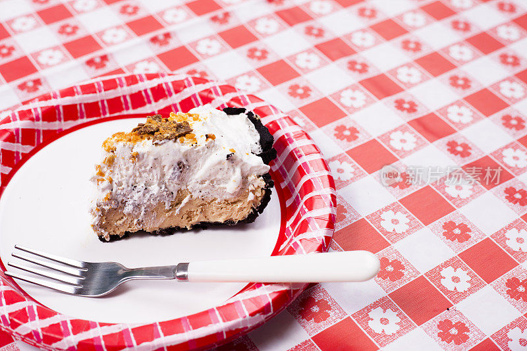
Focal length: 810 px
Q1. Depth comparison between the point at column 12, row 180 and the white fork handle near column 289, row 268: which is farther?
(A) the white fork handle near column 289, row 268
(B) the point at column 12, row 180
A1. (B)

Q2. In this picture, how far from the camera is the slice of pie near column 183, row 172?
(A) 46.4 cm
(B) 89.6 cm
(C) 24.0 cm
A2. (A)

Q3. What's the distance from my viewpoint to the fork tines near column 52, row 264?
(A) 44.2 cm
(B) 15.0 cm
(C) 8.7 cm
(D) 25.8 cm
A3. (A)

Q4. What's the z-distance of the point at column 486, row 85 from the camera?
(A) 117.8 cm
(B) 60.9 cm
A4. (B)

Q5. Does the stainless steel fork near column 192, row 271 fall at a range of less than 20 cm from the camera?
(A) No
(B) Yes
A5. (A)

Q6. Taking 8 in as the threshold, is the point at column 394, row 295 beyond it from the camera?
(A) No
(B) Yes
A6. (B)

